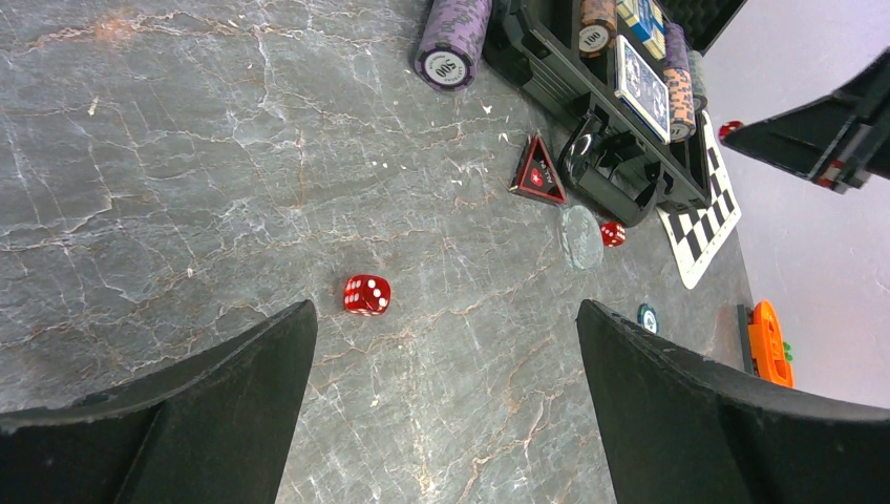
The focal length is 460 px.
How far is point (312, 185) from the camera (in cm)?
23.1
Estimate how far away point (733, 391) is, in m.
0.075
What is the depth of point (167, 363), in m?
0.174
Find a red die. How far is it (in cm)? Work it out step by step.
Location: (367, 295)
Endpoints: (343, 291), (390, 298)
Span in pixels = √((390 - 343)² + (298 - 291)²) = 48 px
Physical span ≈ 2.4 cm
Depth = focal length · physical span / span in pixels = 460 · 2.4 / 48 = 23.0 cm
